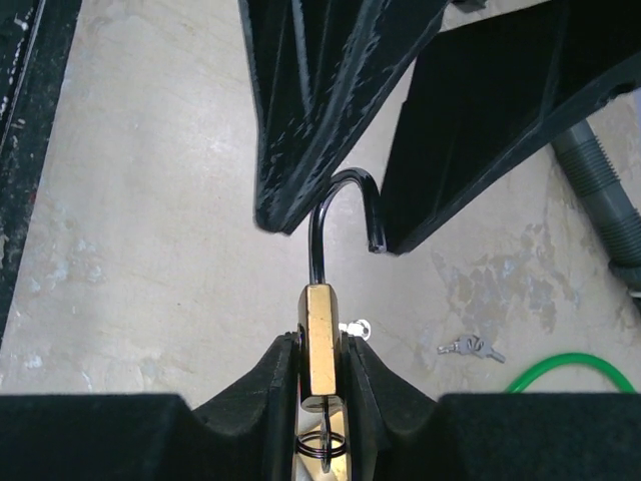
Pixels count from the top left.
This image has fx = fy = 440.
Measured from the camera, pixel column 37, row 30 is 375 millimeters away.
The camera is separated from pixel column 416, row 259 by 447 millimeters.
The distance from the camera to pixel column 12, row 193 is 345 millimeters.
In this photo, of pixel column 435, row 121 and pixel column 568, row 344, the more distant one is pixel column 568, row 344.
